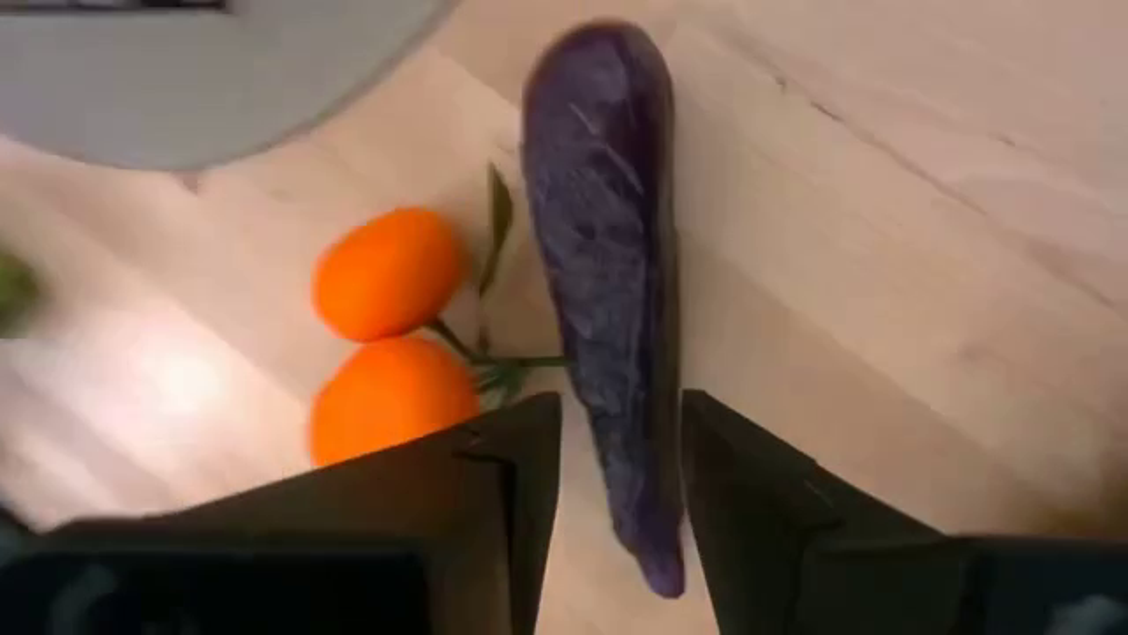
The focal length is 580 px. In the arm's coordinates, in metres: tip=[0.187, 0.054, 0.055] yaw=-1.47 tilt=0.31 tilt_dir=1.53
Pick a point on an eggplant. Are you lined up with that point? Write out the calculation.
Eggplant: pixel (610, 265)
Going straight down, the gripper lands at: (640, 368)
Error right in the image ~ -0.007 m
Error up in the image ~ 0.024 m
Image right, in the arm's axes = (cos(yaw), sin(yaw)) = (cos(-1.47), sin(-1.47)) = (0.101, -0.995)
Image up, in the arm's axes = (-sin(yaw), cos(yaw)) = (0.995, 0.101)
Move = error right * image right + error up * image up = -0.007 * (0.101, -0.995) + 0.024 * (0.995, 0.101) = (0.023, 0.009) m
Target = tip + move = (0.187, 0.054) + (0.023, 0.009) = (0.210, 0.063) m
Distance to move = sqrt(0.023**2 + 0.009**2) = 0.025 m
Lined up (within 0.02 m)? 0.025 >= 0.02, so no
